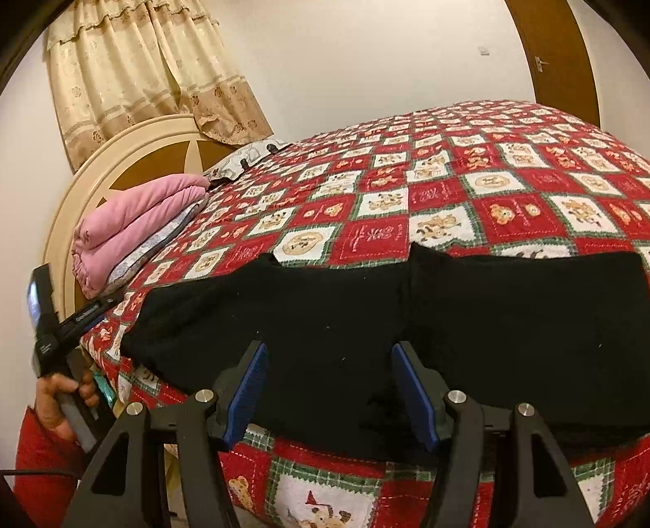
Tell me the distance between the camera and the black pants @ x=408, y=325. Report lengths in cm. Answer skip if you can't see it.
17.0 centimeters
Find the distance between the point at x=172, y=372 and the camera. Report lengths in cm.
23.3 centimeters
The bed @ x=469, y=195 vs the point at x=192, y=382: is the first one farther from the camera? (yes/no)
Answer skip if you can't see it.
yes
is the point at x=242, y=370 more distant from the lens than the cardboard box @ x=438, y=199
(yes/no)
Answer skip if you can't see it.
skip
